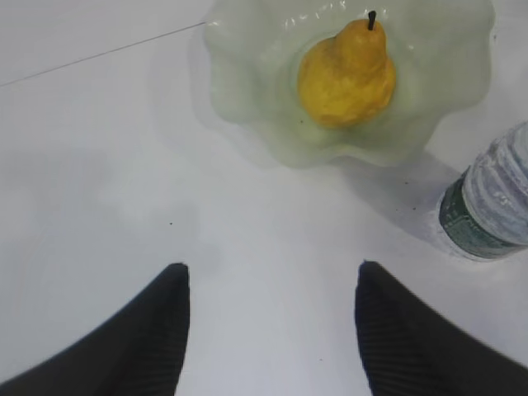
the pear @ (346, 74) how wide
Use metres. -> ~0.071 metres
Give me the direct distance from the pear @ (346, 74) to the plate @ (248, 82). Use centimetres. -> ~9.6 centimetres
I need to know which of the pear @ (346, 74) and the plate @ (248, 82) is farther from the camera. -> The plate
